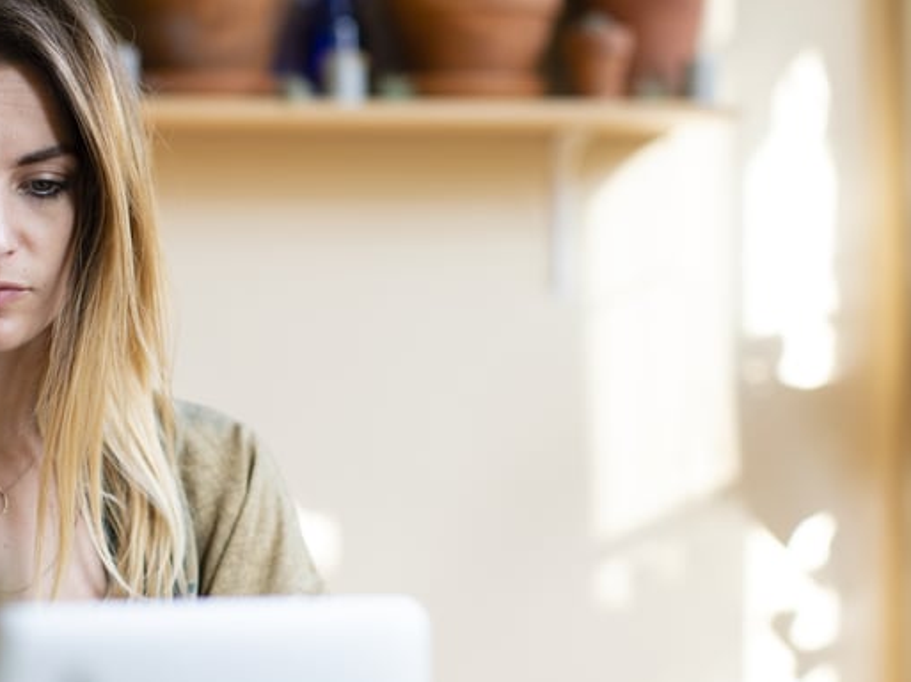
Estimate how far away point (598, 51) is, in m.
2.45
